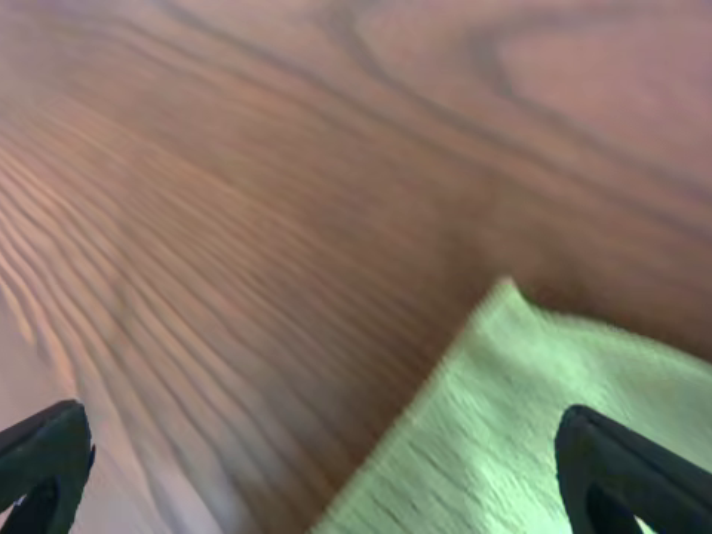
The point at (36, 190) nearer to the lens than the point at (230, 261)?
No
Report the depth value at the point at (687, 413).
14.2cm
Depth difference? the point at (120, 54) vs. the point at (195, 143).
5.8cm
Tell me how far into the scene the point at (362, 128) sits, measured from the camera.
21.6cm
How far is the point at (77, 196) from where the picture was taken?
28.6cm
